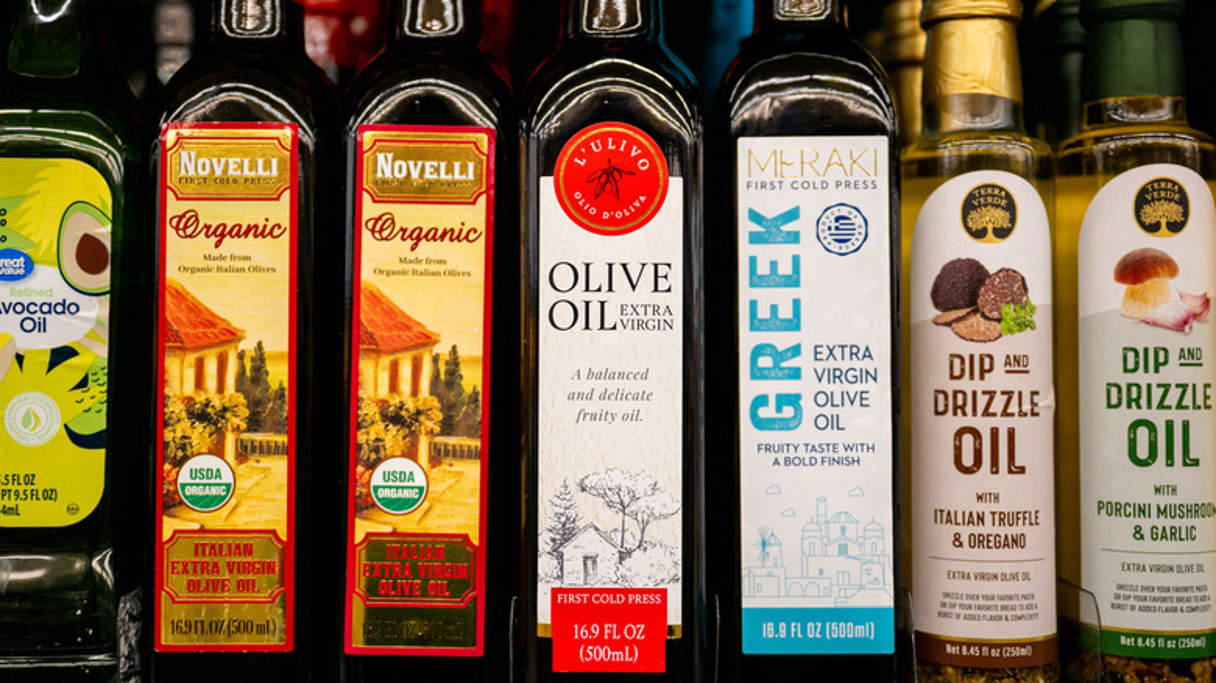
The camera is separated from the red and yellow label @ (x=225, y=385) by 0.554 meters.
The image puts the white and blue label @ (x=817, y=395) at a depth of 0.554 meters.
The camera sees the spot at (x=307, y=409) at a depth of 0.556 meters.
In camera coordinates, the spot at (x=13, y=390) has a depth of 0.559 meters.
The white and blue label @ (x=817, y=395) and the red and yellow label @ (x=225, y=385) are 0.188 meters apart.
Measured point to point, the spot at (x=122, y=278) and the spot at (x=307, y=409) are 0.076 meters apart.
